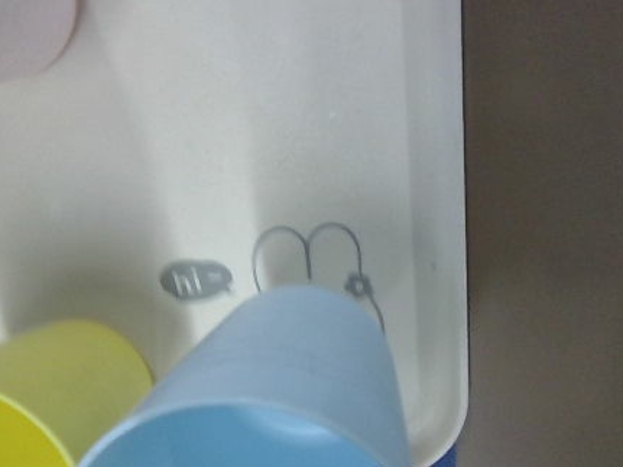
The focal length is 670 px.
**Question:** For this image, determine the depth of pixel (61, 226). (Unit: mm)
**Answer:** 266 mm

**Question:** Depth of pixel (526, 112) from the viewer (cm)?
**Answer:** 23.5 cm

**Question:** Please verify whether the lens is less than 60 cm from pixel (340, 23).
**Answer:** yes

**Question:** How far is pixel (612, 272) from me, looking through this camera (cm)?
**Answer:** 24.4 cm

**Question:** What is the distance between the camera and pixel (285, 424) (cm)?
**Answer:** 20.4 cm

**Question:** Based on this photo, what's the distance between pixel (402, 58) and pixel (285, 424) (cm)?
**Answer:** 13.0 cm

